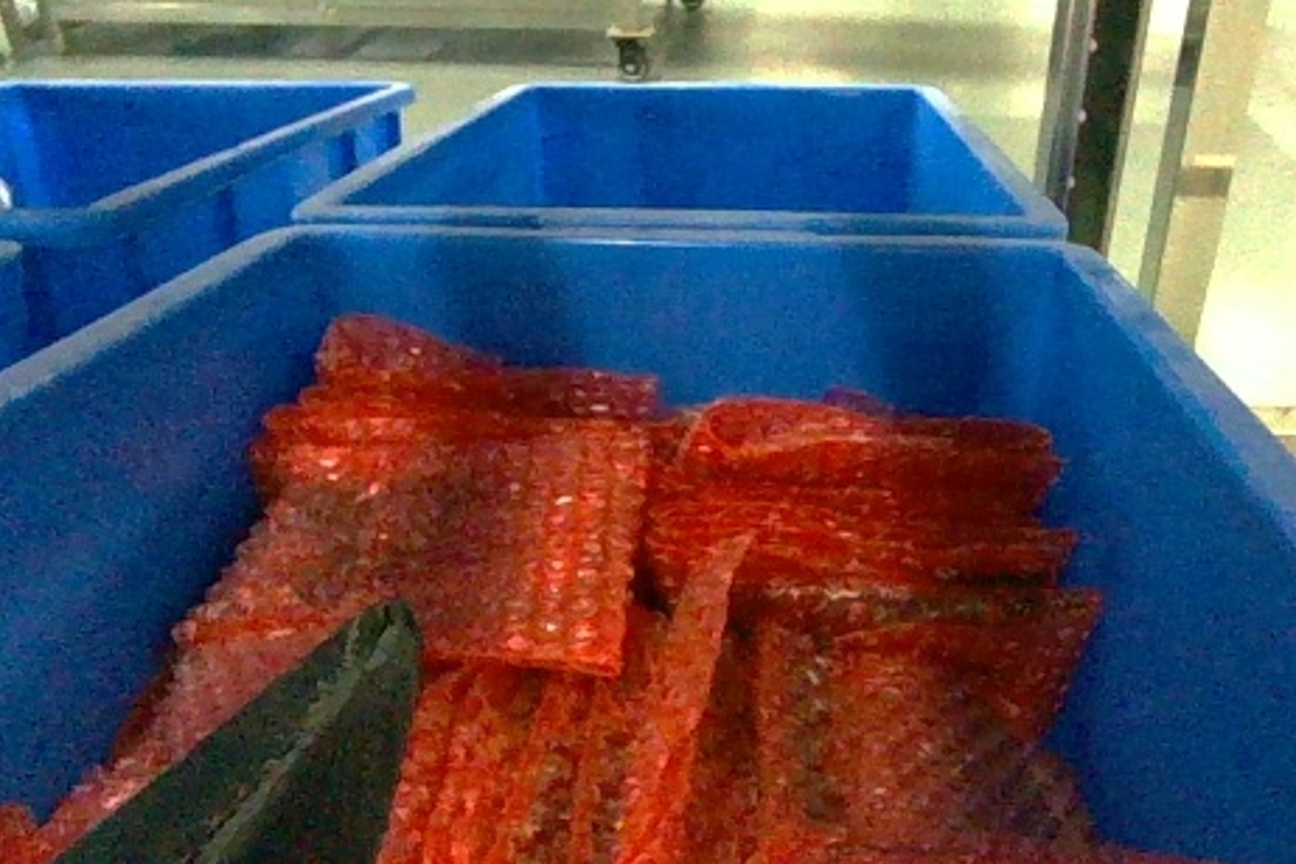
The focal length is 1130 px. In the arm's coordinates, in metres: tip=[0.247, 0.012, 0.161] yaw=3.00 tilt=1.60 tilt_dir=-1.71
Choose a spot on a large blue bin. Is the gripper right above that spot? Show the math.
Large blue bin: pixel (37, 525)
Where the gripper would land: below the image
Offset right in the image ≈ -0.213 m
Offset up in the image ≈ 0.175 m
Image right, in the arm's axes = (cos(yaw), sin(yaw)) = (cos(3.00), sin(3.00)) = (-0.990, 0.141)
Image up, in the arm's axes = (-sin(yaw), cos(yaw)) = (-0.141, -0.990)
Move = offset right × image right + offset up × image up = -0.213 × (-0.990, 0.141) + 0.175 × (-0.141, -0.990) = (0.186, -0.203) m
New position = tip + move = (0.247, 0.012) + (0.186, -0.203) = (0.433, -0.191) m
Distance to move = √(0.186² + (-0.203)²) = 0.275 m
Lined up (within 0.02 m)? 0.275 ≥ 0.02, so no
